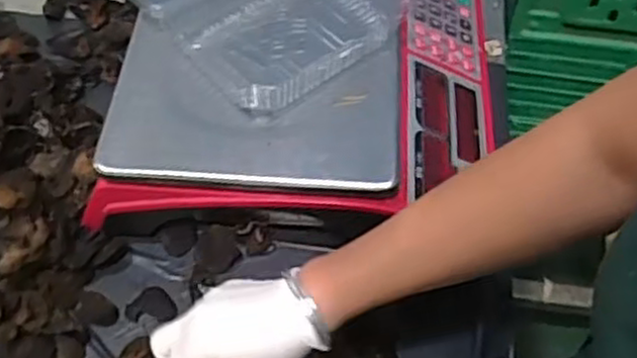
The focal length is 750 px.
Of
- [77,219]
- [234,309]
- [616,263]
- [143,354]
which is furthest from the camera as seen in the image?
[77,219]

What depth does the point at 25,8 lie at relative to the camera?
2.630 ft

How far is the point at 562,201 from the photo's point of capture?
17.17 inches

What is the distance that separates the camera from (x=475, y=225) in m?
0.457

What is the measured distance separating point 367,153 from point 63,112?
11.68 inches

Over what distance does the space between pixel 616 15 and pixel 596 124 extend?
42.0 centimetres

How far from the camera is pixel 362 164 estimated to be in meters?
0.533

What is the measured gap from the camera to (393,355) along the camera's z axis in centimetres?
56.0

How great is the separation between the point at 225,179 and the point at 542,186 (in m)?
0.218

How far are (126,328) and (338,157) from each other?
0.695 feet

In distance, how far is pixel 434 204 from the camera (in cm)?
47.3

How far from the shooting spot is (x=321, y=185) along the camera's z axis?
533 mm

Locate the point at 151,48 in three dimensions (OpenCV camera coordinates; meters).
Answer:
(-0.135, -0.105, 0.598)

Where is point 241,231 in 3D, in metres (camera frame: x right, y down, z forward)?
(-0.062, 0.042, 0.600)

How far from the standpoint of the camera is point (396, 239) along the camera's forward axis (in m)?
0.474

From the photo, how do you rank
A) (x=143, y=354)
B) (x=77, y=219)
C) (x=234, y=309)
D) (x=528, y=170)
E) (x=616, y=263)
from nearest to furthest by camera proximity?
1. (x=616, y=263)
2. (x=528, y=170)
3. (x=234, y=309)
4. (x=143, y=354)
5. (x=77, y=219)

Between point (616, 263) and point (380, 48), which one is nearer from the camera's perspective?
point (616, 263)

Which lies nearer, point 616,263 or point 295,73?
point 616,263

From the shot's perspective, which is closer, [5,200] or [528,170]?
[528,170]

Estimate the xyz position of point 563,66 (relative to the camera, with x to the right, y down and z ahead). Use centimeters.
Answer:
(28.7, -13.2, 88.8)

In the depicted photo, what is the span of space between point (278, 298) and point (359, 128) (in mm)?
143

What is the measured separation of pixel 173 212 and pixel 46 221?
0.324ft

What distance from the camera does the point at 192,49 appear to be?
0.597m
